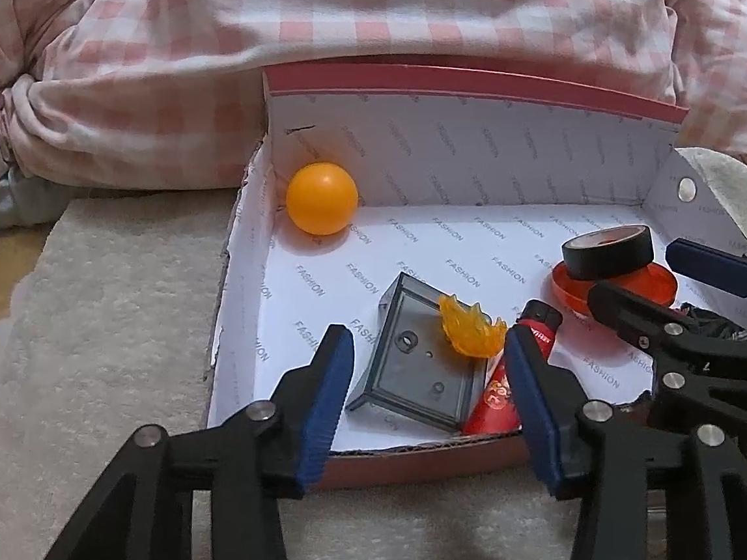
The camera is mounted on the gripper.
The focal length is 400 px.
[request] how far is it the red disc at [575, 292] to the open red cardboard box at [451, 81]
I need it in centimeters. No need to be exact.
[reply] approx. 12 cm
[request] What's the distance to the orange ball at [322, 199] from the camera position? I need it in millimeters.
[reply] approx. 198 mm
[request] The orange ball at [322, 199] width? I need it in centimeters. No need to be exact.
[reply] approx. 4 cm
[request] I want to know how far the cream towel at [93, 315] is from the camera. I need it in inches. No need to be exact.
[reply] approx. 6 in
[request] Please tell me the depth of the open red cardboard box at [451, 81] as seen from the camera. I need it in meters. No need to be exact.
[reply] approx. 0.20 m
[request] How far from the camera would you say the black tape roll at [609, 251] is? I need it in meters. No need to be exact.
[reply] approx. 0.17 m
